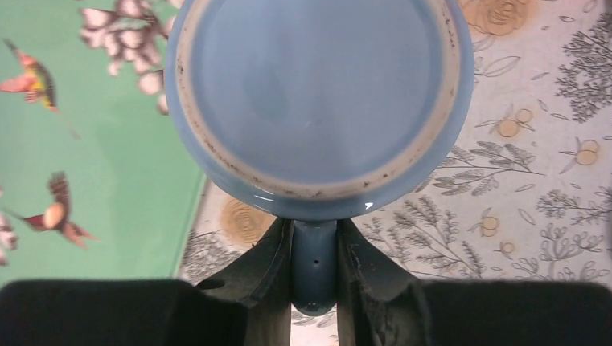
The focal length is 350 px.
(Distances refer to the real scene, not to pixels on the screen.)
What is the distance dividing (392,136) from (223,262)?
0.193 meters

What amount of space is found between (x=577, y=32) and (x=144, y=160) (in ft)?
0.923

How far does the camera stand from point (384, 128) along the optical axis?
10.5 centimetres

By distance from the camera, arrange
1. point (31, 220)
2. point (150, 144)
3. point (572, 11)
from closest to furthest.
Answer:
point (572, 11), point (150, 144), point (31, 220)

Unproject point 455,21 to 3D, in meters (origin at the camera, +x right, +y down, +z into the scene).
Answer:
(0.047, -0.048, 0.108)

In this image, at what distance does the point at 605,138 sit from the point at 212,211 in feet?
0.825

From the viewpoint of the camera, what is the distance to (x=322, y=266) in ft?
0.379

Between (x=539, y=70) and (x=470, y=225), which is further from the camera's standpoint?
(x=470, y=225)

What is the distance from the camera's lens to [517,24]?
0.191m

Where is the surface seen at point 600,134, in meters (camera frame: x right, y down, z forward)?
(0.170, -0.022, 0.193)

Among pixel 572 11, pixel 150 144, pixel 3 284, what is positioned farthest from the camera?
pixel 3 284

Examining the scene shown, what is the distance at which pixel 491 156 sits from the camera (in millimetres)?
208

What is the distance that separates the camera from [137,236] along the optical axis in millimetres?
265

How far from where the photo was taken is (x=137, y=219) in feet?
0.860

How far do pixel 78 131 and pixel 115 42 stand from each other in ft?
0.233

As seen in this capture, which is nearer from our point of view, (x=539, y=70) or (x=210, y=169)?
(x=210, y=169)

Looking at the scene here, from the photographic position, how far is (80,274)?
0.929 feet

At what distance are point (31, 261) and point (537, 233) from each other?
381 millimetres

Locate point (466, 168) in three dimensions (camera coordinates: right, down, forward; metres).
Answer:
(0.099, -0.003, 0.212)

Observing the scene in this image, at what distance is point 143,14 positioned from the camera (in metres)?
0.230

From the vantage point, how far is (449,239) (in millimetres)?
223

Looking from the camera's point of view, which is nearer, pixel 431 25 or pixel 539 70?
pixel 431 25

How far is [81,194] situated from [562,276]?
34.1 centimetres
